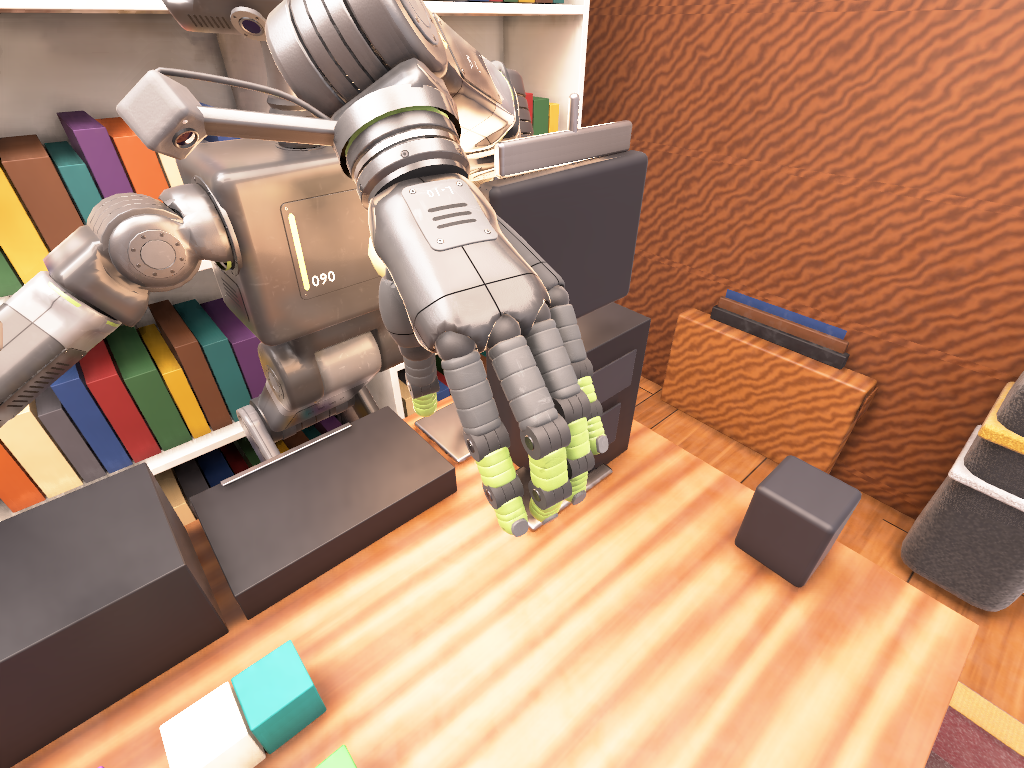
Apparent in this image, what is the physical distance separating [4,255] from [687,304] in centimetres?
194.3

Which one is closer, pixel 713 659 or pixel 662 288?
pixel 713 659

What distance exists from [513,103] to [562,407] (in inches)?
13.23

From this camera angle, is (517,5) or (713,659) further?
(517,5)

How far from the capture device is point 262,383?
132.3cm

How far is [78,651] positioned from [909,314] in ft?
6.160

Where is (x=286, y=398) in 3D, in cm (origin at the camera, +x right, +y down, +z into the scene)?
(-38.2, 2.5, 84.6)

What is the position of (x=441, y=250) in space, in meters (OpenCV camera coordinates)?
(-0.031, -0.059, 0.220)

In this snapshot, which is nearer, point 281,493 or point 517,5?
point 281,493

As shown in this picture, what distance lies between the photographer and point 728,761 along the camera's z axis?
468mm

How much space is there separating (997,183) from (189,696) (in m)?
1.832

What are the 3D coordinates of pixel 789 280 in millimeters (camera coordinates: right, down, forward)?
(917, -342, 1650)

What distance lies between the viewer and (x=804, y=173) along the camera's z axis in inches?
58.92

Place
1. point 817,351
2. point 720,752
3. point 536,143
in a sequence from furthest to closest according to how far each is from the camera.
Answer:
1. point 817,351
2. point 720,752
3. point 536,143

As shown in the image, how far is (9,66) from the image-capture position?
100.4cm

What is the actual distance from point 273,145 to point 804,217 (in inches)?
59.59

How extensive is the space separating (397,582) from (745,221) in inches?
63.82

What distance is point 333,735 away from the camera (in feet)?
1.593

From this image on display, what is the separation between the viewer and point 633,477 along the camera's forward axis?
76.0 centimetres

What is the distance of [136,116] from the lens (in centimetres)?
21.2

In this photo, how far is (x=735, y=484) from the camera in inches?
29.45

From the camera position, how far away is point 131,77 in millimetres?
1127

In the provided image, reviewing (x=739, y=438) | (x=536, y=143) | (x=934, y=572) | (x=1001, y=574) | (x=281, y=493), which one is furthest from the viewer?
(x=739, y=438)
